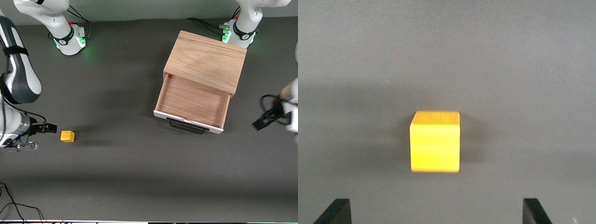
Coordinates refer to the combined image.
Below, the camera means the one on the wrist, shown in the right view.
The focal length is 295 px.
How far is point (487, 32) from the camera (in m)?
0.315
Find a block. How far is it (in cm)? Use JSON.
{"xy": [434, 141], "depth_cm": 28.8}
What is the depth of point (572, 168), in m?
0.353
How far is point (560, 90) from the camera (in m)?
0.330
